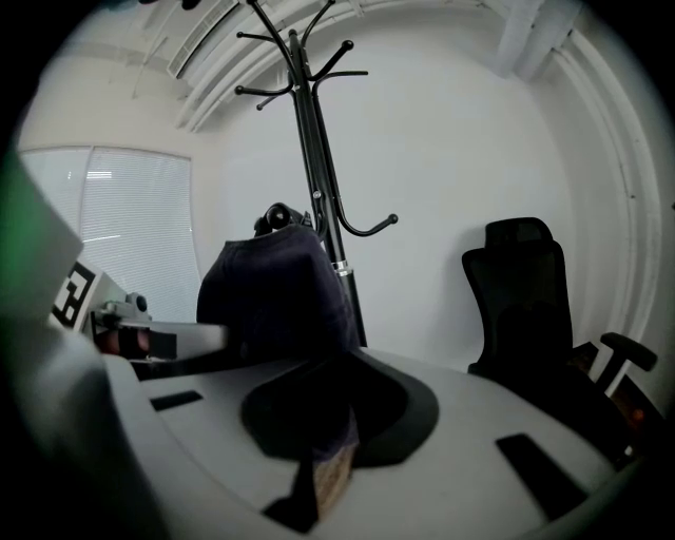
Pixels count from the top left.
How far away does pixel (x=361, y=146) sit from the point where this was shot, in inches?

30 inches

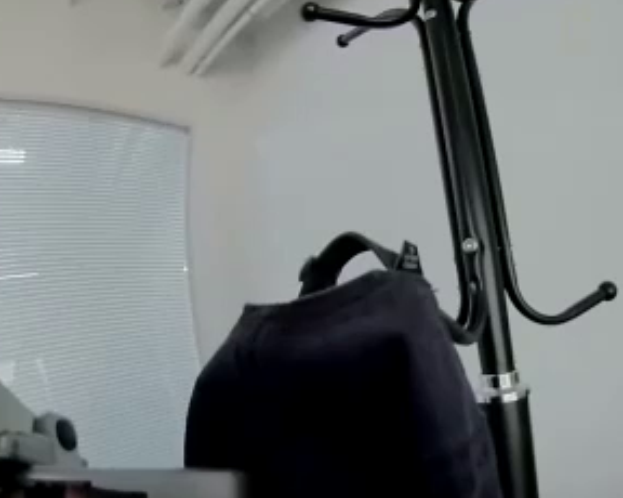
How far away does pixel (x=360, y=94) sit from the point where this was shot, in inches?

53 inches

